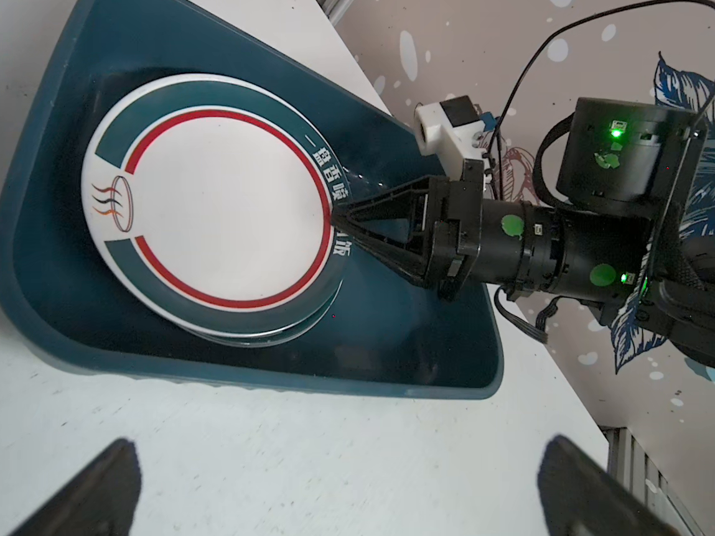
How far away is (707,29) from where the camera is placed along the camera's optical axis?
16.14 inches

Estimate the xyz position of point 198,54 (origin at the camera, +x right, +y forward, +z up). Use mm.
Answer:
(-124, 306, 156)

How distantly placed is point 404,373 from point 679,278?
0.208 metres

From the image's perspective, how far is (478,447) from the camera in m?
0.414

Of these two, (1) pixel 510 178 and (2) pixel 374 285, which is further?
(1) pixel 510 178

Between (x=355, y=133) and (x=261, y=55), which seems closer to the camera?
(x=261, y=55)

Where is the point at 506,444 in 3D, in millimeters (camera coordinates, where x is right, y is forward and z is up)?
(145, 443, -159)

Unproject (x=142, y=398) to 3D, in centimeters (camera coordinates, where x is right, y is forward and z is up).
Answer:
(-12.2, 24.1, -6.8)

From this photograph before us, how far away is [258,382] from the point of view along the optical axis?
0.692 feet

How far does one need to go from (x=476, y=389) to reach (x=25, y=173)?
301mm

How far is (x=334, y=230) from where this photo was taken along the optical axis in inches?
13.19

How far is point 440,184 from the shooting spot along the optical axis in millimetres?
298

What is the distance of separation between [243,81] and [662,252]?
0.979 feet

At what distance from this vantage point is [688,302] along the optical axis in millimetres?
248

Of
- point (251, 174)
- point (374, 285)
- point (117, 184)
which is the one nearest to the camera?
point (117, 184)

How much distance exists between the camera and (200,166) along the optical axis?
290 mm

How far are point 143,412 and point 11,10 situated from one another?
0.905 ft

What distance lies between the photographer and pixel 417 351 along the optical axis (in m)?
0.398

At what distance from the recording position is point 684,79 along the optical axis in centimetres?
43.5

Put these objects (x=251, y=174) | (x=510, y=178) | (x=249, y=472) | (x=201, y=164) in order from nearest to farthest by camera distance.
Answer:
(x=249, y=472), (x=201, y=164), (x=251, y=174), (x=510, y=178)

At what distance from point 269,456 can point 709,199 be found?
51.0 cm

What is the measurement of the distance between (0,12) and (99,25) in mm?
87

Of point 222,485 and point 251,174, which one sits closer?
point 222,485
